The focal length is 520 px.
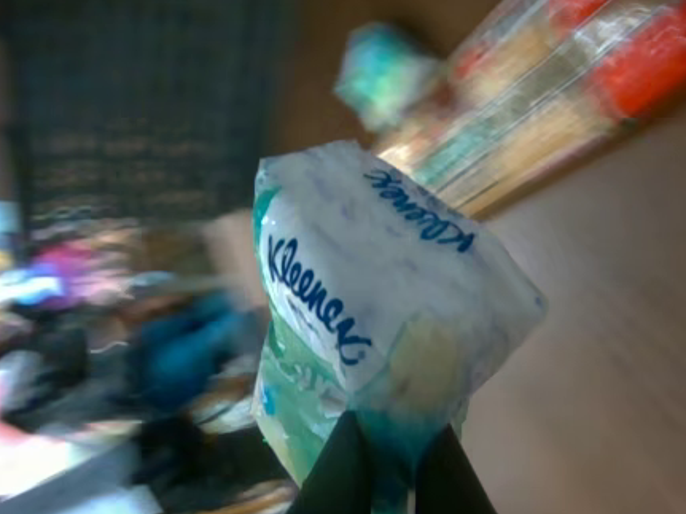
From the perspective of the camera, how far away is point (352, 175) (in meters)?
0.11

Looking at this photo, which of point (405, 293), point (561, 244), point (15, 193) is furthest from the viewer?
point (15, 193)

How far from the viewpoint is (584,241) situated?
24.2cm

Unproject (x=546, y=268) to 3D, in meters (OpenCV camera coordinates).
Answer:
(0.108, 0.006, 0.265)

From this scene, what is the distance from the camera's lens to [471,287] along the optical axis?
0.288ft

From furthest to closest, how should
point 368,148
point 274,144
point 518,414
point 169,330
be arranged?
1. point 169,330
2. point 274,144
3. point 368,148
4. point 518,414

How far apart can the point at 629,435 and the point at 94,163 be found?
57.4 cm

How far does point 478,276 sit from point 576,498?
0.724ft

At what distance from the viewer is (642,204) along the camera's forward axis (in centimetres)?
21.3

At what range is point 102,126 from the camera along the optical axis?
0.57m

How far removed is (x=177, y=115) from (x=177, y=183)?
0.09m

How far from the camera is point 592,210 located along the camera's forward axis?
0.24 metres

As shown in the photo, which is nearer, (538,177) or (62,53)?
(538,177)

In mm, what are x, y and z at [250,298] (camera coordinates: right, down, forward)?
(-133, 60, 773)

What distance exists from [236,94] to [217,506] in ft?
1.47

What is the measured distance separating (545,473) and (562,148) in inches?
6.73

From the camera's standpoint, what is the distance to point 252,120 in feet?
2.15

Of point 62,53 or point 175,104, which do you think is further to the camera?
point 175,104

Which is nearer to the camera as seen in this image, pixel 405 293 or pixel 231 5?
pixel 405 293

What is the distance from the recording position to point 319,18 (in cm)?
53.4

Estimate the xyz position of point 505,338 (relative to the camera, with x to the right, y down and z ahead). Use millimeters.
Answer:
(28, 14, 87)

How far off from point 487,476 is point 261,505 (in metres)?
0.31

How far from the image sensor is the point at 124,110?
0.57m
